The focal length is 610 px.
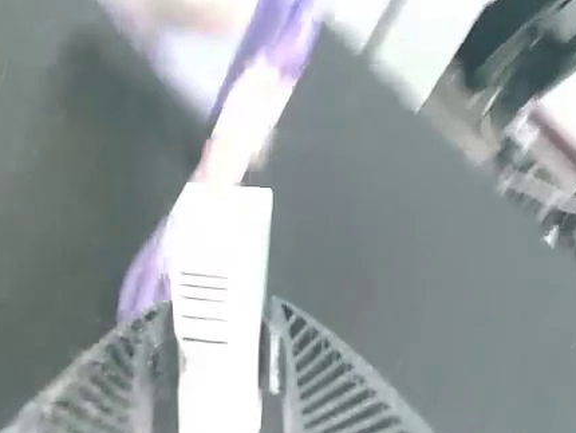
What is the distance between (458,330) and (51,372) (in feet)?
0.76

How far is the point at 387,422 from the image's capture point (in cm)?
9.7

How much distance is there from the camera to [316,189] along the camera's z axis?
1.221ft

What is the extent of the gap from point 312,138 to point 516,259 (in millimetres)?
158

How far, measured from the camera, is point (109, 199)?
31.5 cm

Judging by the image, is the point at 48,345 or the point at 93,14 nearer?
the point at 48,345

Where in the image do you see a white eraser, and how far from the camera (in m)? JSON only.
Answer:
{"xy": [219, 384], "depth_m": 0.130}

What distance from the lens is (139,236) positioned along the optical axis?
313 mm

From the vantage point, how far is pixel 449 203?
1.349 feet

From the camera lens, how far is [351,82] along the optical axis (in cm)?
42.5

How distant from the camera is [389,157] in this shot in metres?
0.41

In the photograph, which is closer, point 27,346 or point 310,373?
point 310,373

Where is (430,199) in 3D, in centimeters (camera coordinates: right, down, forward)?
(9.4, -1.1, 40.6)

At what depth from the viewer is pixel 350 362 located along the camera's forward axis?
4.41 inches

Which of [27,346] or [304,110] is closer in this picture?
[27,346]

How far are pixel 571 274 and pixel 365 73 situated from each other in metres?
0.20

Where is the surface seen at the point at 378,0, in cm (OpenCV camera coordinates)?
(9.0, -21.5, 61.6)

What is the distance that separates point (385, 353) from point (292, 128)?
150mm
